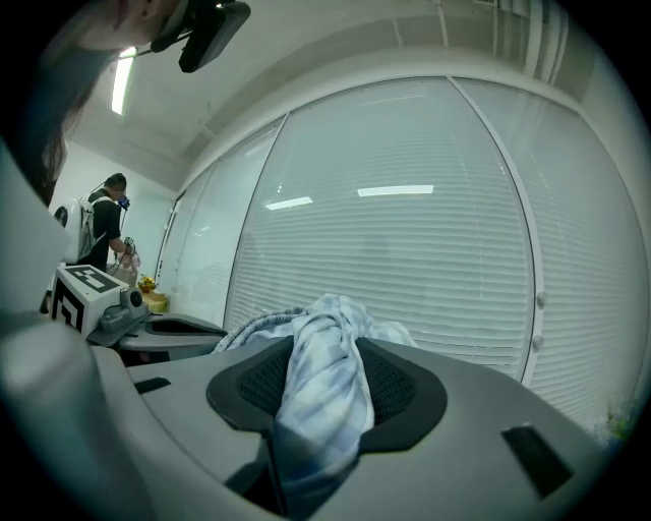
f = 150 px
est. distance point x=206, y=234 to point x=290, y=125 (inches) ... 34.7
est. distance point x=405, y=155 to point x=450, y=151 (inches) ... 6.1
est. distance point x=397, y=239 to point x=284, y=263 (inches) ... 14.4
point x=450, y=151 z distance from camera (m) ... 0.358
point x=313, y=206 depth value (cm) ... 52.8
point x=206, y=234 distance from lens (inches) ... 33.8
